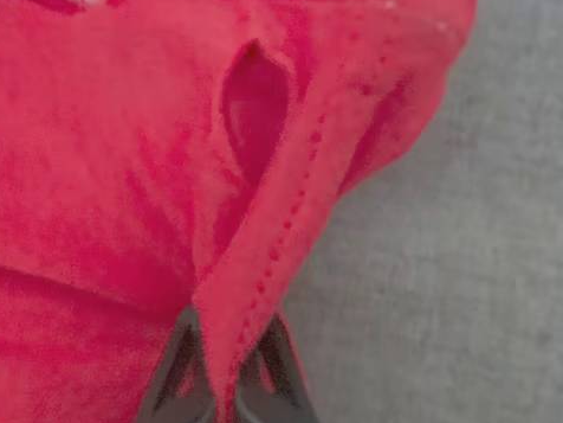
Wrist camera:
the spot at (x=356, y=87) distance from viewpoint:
8.7 cm.
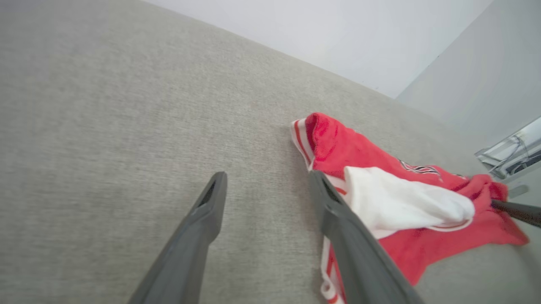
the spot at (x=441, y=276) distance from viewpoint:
20.2 cm.
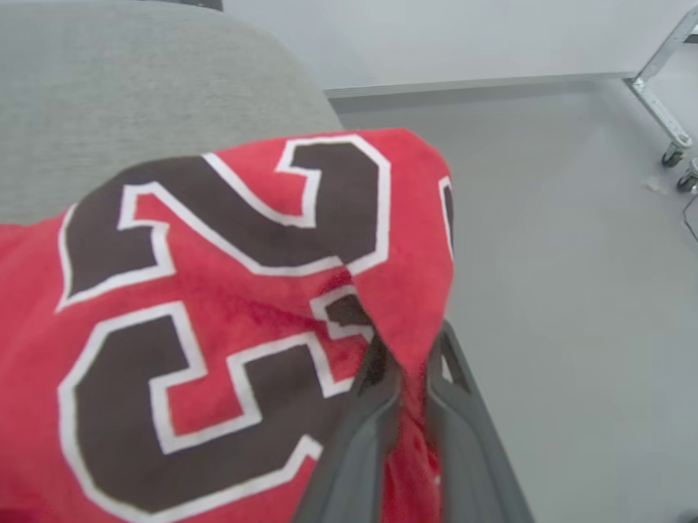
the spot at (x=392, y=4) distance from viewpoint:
54.6 cm.
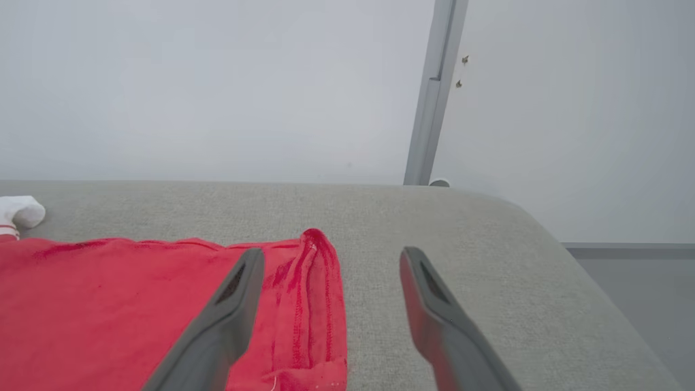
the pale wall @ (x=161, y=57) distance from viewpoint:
48.8 cm.
